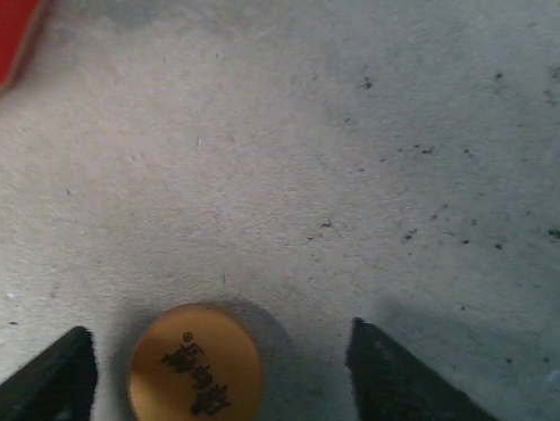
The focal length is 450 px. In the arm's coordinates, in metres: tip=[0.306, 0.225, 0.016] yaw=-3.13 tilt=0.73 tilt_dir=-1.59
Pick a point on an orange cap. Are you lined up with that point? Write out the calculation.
Orange cap: at (195, 377)
Spot straight below the gripper: (222, 349)
Offset right in the image ≈ -0.006 m
Offset up in the image ≈ -0.005 m
Image right, in the arm's axes = (cos(yaw), sin(yaw)) = (cos(-3.13), sin(-3.13)) = (-1.000, -0.012)
Image up, in the arm's axes = (-sin(yaw), cos(yaw)) = (0.012, -1.000)
Move = offset right · image right + offset up · image up = -0.006 · (-1.000, -0.012) + (-0.005) · (0.012, -1.000) = (0.006, 0.005) m
Goal = tip + move = (0.306, 0.225) + (0.006, 0.005) = (0.312, 0.230) m
Length of the move = √(0.006² + 0.005²) = 0.008 m
Lined up (within 0.02 m)? 0.008 < 0.02, so yes
